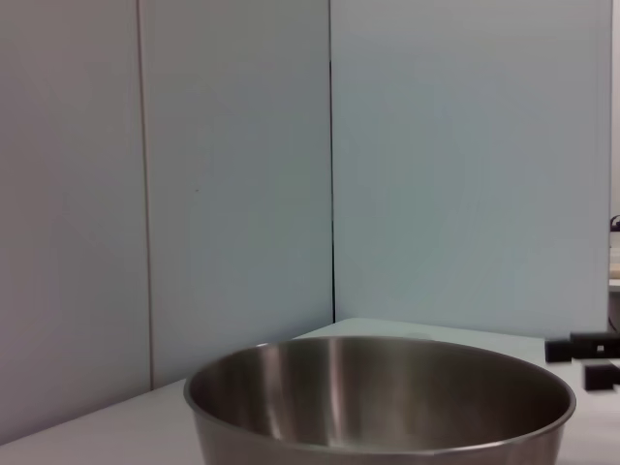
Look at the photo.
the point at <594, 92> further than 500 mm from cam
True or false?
true
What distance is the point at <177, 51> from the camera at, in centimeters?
63.7
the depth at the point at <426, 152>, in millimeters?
853
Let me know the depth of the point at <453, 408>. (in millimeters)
408
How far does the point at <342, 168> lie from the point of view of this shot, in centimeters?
92.9
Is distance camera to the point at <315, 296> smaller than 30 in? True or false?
false
